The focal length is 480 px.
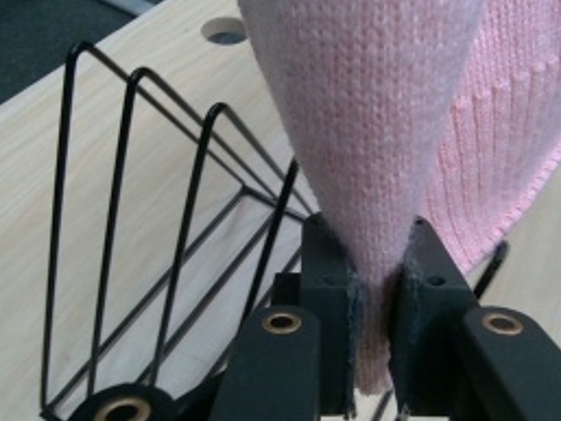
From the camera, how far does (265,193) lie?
0.364 metres

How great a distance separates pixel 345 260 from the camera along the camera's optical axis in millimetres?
85

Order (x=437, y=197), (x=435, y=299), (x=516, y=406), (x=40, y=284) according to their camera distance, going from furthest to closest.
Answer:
(x=40, y=284)
(x=437, y=197)
(x=435, y=299)
(x=516, y=406)

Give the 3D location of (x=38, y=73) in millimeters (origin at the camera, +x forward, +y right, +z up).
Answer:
(1576, -764, 437)

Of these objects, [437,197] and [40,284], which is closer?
[437,197]

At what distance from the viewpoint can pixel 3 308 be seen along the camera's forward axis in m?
0.309

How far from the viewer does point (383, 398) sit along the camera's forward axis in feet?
0.895

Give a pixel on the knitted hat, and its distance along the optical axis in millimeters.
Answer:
(383, 97), 62 millimeters

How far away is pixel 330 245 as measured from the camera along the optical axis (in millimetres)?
90

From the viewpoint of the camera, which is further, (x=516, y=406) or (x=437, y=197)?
(x=437, y=197)

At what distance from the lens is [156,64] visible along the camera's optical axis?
1.500ft

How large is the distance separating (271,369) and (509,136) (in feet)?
0.356

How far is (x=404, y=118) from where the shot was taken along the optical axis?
0.211 ft

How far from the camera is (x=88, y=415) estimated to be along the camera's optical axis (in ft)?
0.188

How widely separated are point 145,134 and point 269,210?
0.129m

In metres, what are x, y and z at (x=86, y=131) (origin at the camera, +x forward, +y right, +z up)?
(0.402, -0.157, 0.064)

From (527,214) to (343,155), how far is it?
0.338 metres

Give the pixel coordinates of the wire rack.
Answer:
[153,241]

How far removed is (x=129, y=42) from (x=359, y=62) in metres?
0.467
